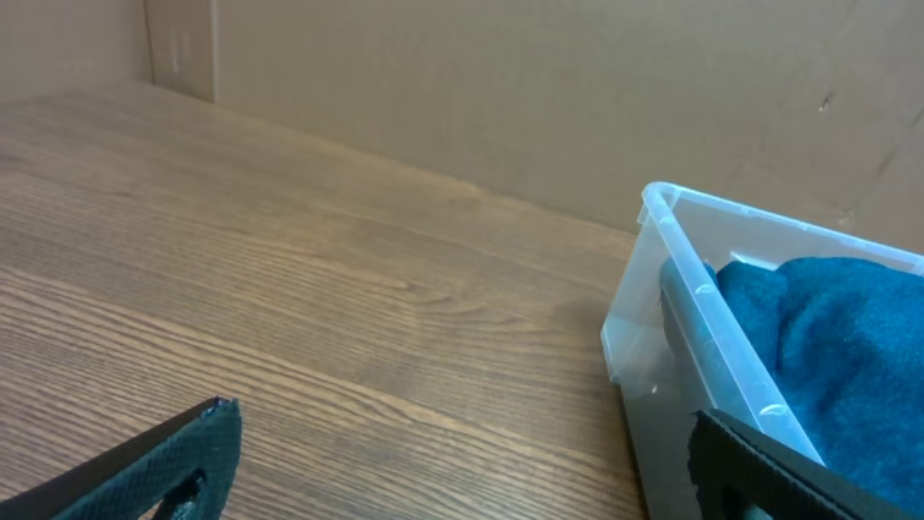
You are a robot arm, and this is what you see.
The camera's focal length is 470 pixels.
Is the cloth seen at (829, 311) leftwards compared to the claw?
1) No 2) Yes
1
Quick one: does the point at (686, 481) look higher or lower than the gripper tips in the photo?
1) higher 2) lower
2
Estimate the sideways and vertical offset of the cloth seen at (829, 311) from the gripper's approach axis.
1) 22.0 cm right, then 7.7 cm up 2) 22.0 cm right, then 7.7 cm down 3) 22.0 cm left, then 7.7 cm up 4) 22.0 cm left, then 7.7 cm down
2
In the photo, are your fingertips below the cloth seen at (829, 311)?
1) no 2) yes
2
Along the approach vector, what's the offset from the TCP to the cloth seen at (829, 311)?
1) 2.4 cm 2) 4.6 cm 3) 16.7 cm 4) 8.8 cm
3
